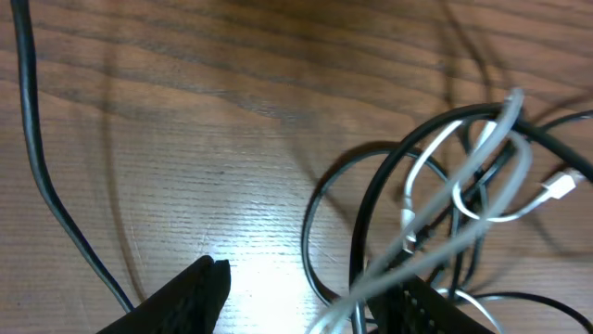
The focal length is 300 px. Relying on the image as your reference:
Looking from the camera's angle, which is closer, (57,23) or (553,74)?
(57,23)

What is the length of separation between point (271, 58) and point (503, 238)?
0.20m

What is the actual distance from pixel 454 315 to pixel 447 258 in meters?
0.17

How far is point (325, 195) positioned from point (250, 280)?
2.87 inches

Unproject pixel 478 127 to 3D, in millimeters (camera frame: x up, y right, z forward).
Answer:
(25, 112, 186)

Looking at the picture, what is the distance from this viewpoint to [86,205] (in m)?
0.17

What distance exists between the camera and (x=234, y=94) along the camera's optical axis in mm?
162

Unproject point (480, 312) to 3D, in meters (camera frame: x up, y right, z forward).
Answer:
(-0.109, 0.137, 0.225)

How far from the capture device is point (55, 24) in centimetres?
14.3

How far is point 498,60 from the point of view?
17.7 cm

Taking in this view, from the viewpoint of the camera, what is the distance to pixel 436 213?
196 millimetres

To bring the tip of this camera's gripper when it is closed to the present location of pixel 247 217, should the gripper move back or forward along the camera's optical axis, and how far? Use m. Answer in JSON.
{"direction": "forward", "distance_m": 0.085}

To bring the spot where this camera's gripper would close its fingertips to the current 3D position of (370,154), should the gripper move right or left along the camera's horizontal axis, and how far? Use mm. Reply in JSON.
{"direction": "right", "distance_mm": 43}

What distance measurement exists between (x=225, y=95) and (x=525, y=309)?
0.887 feet

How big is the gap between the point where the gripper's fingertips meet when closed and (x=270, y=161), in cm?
8.8

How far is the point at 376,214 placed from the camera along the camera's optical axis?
192 mm

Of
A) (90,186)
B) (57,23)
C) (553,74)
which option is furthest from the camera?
(553,74)

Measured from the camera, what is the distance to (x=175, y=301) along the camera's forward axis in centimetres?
6.6

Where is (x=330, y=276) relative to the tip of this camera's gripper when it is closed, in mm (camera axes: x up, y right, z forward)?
(-39, 22, 104)

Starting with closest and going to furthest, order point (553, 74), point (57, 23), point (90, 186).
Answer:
point (57, 23), point (90, 186), point (553, 74)

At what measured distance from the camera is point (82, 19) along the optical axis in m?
0.14

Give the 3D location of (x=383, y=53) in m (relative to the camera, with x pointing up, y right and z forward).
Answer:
(0.063, 0.047, 0.167)

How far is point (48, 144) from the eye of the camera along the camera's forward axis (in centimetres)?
15.5

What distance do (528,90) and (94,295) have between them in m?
0.29

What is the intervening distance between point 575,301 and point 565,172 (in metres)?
0.11

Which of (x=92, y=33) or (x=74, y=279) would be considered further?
(x=74, y=279)

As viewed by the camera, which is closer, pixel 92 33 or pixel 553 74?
pixel 92 33
